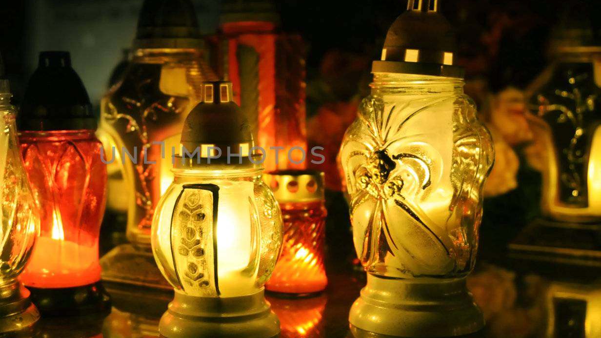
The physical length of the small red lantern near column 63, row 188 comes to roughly 20.7 cm.
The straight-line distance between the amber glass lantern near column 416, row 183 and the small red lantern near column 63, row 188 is 28.0 cm.
